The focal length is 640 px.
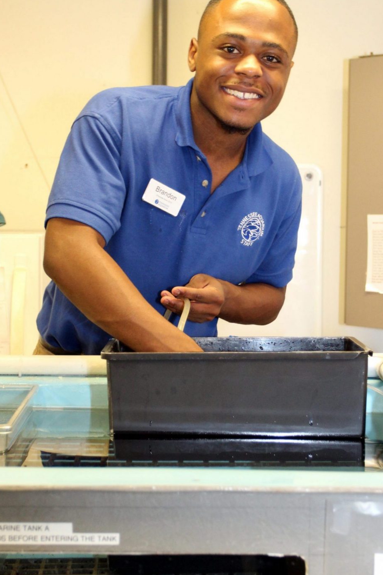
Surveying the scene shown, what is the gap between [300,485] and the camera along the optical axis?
0.57 meters

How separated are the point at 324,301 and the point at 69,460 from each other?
2.17m

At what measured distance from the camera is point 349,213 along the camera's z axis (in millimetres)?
2509

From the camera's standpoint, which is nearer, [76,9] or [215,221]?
[215,221]

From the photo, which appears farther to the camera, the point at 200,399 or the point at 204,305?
the point at 204,305

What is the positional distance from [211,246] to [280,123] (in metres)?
1.46

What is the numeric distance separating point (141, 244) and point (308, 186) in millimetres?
1158

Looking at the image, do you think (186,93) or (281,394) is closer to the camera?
(281,394)

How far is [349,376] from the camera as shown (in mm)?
793

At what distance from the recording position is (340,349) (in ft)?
3.11

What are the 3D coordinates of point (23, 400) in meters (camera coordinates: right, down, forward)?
(-0.24, 0.16, 0.90)

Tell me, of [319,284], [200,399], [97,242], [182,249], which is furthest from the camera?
[319,284]

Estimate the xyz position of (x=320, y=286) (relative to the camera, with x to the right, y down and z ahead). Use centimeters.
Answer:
(49, 0, 243)

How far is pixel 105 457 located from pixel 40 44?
2292 mm

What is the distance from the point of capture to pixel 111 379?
0.80m

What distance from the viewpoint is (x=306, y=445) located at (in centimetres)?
80

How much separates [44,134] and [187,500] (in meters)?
2.34

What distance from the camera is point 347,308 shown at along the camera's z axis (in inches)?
101

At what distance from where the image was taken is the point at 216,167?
146cm

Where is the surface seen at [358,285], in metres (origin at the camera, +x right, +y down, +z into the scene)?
(0.66, -0.01, 2.52)

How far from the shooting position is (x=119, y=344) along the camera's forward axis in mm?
1062

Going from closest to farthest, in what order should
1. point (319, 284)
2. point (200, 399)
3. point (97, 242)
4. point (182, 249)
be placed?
point (200, 399) < point (97, 242) < point (182, 249) < point (319, 284)

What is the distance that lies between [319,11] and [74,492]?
2583mm
